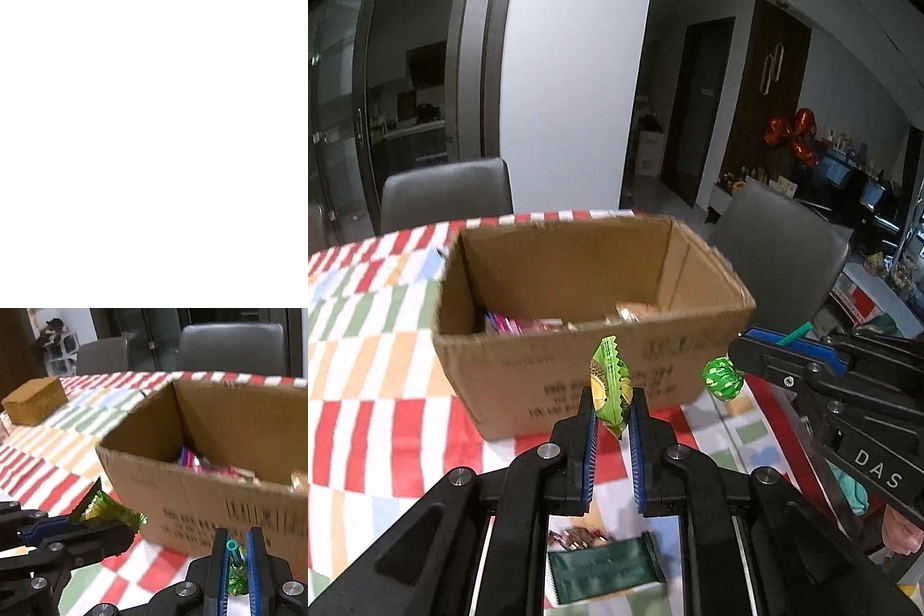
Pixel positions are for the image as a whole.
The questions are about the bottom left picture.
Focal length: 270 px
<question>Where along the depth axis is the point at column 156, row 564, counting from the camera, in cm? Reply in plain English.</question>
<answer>From the viewpoint of this photo, the point at column 156, row 564 is 31.4 cm away.</answer>
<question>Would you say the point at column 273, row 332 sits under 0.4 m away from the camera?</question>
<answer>no</answer>
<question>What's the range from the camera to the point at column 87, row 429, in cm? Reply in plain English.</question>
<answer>The point at column 87, row 429 is at a depth of 65.5 cm.</answer>
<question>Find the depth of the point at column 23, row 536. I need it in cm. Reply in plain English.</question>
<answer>Looking through the camera, the point at column 23, row 536 is about 14.0 cm away.</answer>
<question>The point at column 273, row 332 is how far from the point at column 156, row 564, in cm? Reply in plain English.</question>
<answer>The point at column 156, row 564 and the point at column 273, row 332 are 67.8 cm apart.</answer>
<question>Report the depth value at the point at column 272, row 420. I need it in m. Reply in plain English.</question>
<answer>The distance from the camera to the point at column 272, row 420 is 0.281 m.</answer>
